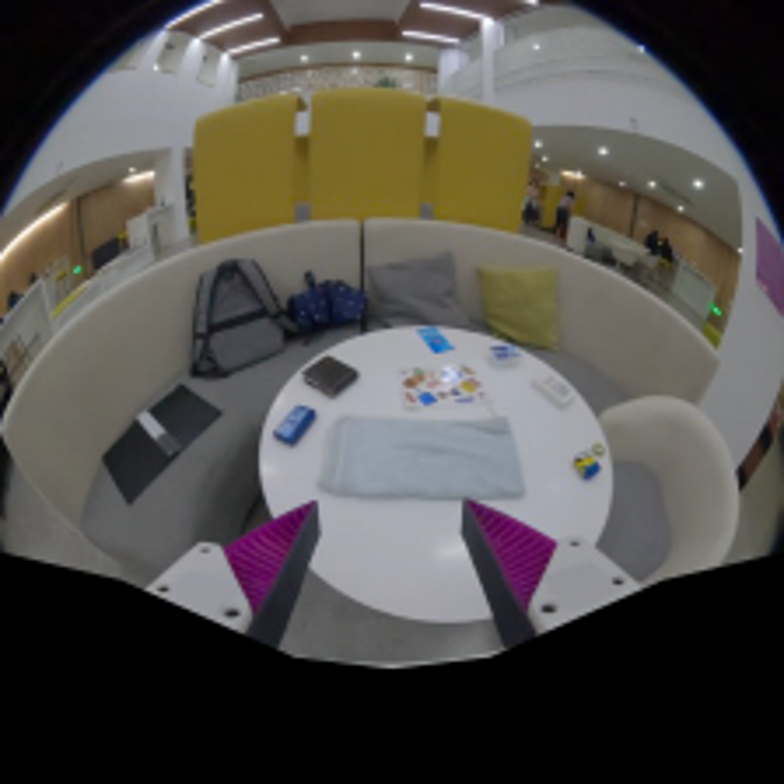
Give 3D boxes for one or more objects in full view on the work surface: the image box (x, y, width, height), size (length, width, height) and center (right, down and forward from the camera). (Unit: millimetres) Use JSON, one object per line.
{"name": "light blue towel", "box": [318, 416, 207, 84], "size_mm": [387, 184, 20], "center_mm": [61, 123, 590]}
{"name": "blue box", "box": [273, 406, 42, 38], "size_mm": [94, 48, 25], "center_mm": [-202, 75, 624]}

